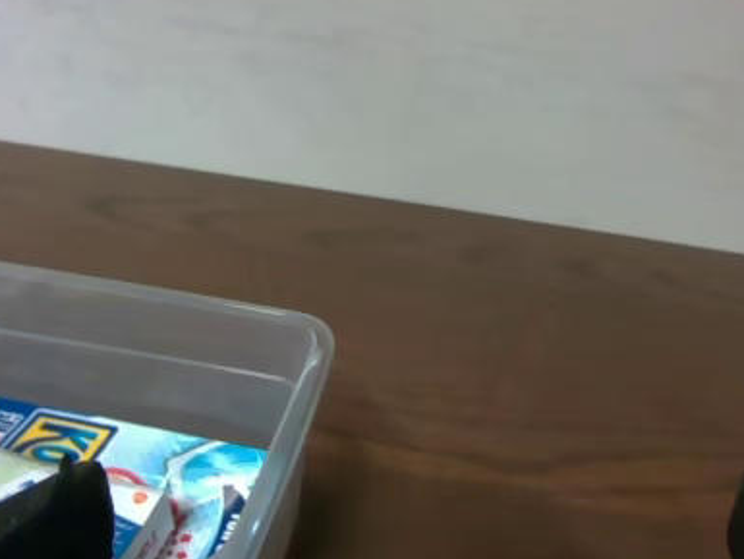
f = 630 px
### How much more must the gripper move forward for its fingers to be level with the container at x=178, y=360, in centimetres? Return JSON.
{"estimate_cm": 16}

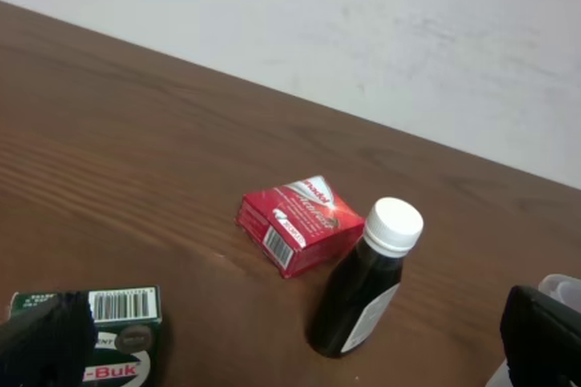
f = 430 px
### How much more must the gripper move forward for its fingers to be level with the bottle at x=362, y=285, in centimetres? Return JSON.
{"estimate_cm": 13}

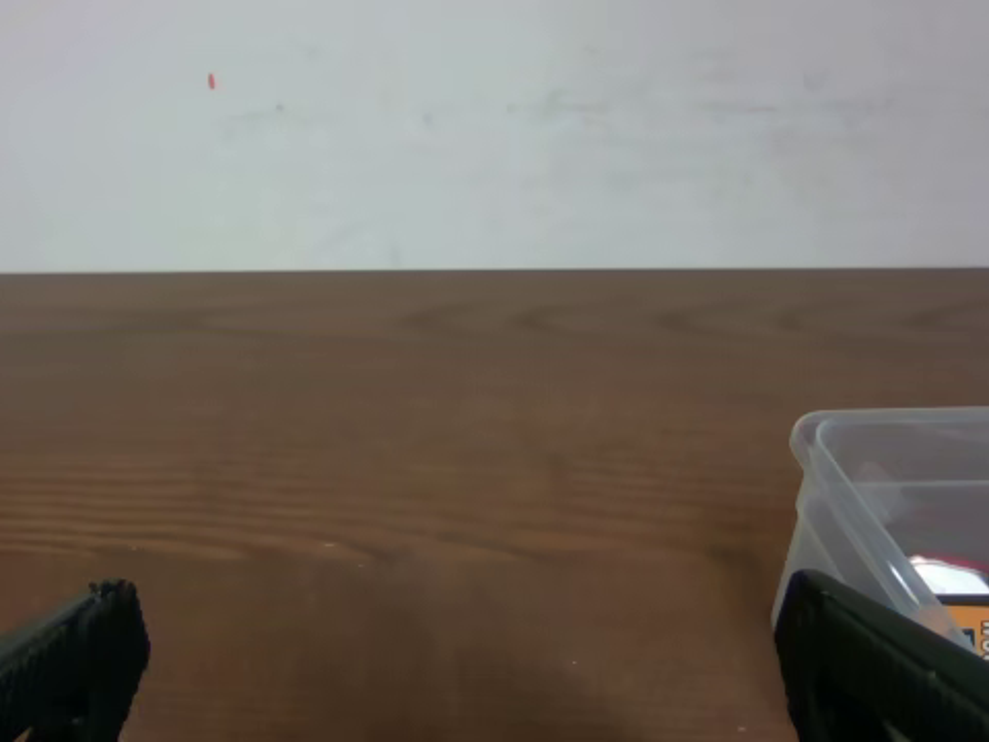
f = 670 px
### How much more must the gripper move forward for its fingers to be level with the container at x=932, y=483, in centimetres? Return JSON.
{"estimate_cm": 15}

